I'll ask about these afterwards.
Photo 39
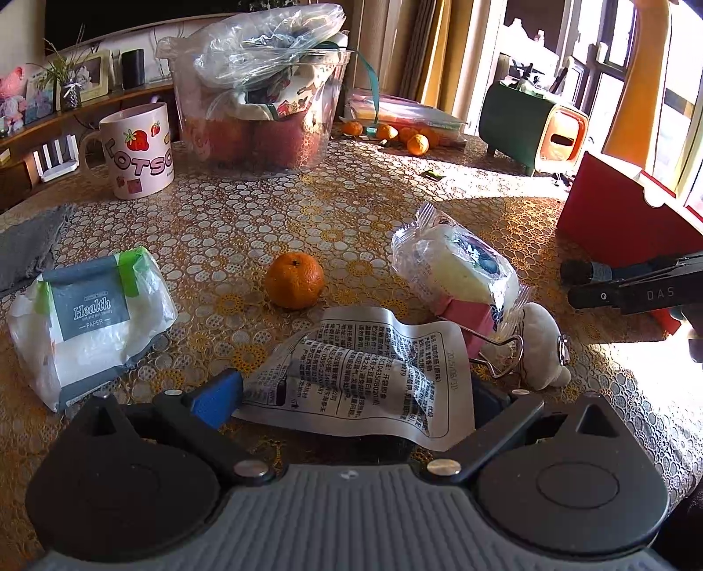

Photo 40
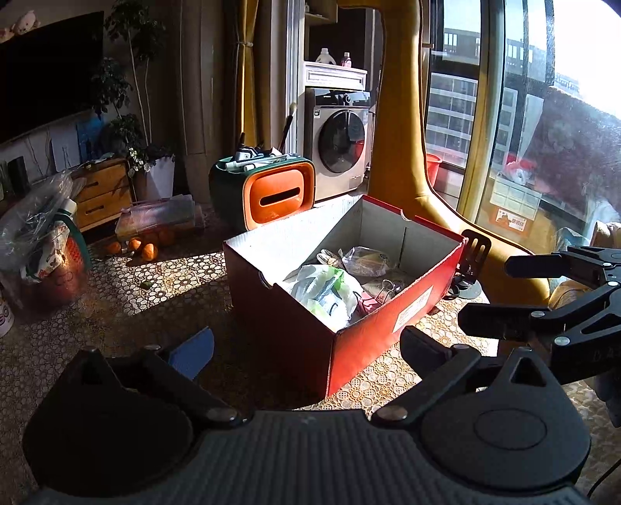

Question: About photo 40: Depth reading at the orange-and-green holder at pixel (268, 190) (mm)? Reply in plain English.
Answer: It's 539 mm away.

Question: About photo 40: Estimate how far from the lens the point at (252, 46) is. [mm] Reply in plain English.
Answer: Close to 1319 mm.

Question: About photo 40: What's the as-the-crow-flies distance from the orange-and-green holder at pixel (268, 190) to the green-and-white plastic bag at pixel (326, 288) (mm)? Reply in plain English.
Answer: That's roughly 270 mm.

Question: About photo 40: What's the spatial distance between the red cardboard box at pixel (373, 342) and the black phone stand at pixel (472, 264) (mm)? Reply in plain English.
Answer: approx 245 mm

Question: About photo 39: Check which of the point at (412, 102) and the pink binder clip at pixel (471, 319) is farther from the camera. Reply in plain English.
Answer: The point at (412, 102).

